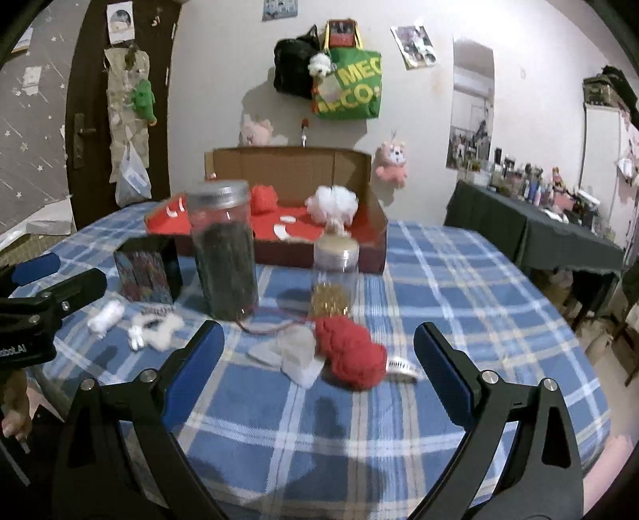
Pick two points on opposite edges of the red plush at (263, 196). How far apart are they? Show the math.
Physical size: about 5.7 cm
Opposite edges: (263, 185), (264, 213)
Size in pixels = sqrt((264 - 263)^2 + (213 - 185)^2) = 28 px
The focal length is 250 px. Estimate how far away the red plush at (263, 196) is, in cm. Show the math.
Distance from the camera = focal length * physical size / size in pixels = 250 * 5.7 / 28 = 50.9 cm
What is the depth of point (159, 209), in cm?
33.8
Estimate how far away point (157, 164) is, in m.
1.257
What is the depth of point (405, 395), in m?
0.157
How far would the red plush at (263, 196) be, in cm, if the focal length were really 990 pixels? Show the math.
Distance from the camera = focal length * physical size / size in pixels = 990 * 5.7 / 28 = 201.5 cm
